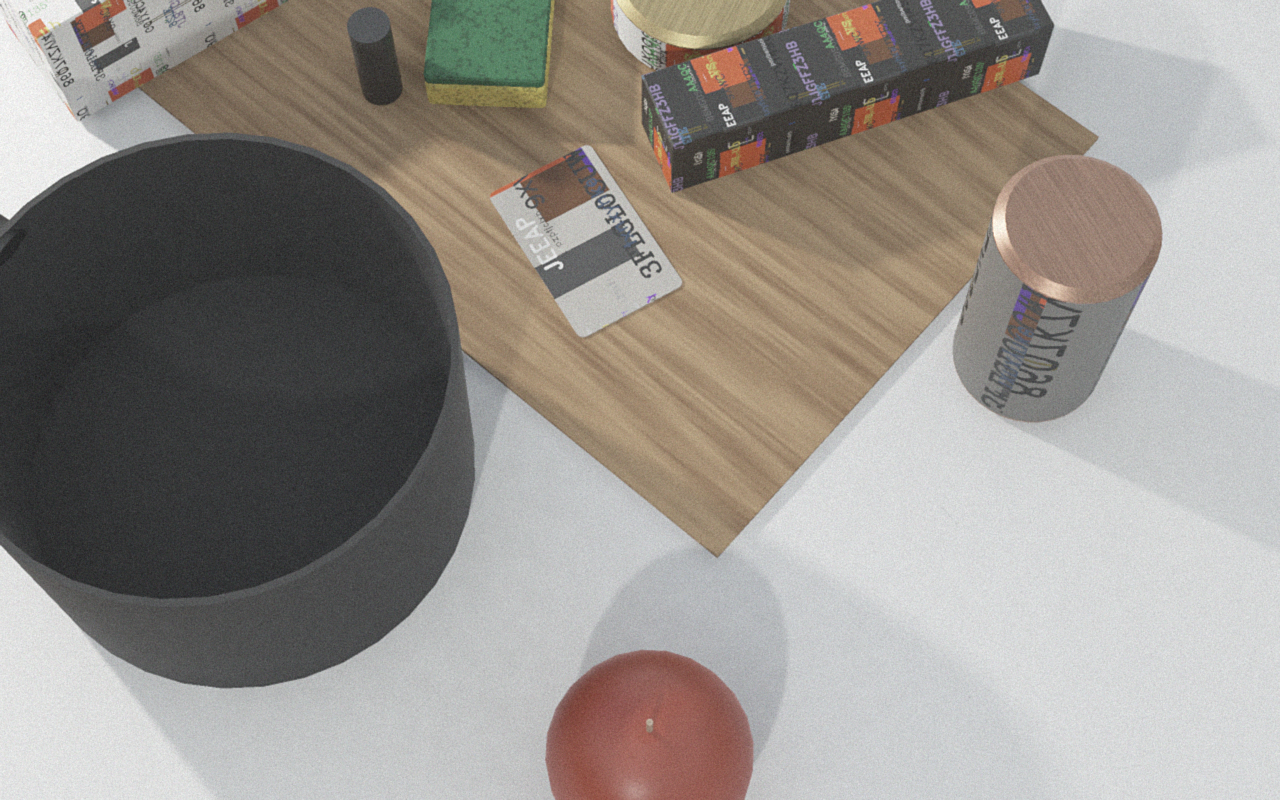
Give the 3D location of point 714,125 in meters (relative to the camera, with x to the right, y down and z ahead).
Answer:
(0.033, -0.122, 0.884)

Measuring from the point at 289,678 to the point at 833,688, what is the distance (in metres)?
0.224

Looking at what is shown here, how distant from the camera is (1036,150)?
36.48 inches

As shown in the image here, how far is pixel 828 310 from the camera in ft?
2.928

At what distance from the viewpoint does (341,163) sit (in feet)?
2.607

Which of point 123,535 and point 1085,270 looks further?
point 123,535

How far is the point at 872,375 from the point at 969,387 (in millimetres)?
43

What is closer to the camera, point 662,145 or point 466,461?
point 466,461

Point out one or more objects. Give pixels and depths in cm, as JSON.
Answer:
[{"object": "box", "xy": [834, 80], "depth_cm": 89.3}, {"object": "card", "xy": [585, 241], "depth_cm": 90.7}]

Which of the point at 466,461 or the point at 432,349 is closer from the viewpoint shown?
the point at 466,461

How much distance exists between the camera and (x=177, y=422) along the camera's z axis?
0.870 metres

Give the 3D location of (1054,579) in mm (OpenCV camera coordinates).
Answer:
(175, 76, 843)

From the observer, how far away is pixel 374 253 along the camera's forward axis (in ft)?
2.772

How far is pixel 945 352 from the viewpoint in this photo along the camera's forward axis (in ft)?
2.909

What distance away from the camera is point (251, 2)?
37.21 inches

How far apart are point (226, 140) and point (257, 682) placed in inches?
8.70

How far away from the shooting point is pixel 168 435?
86.7 centimetres

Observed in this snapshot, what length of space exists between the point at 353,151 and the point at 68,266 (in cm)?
15.5
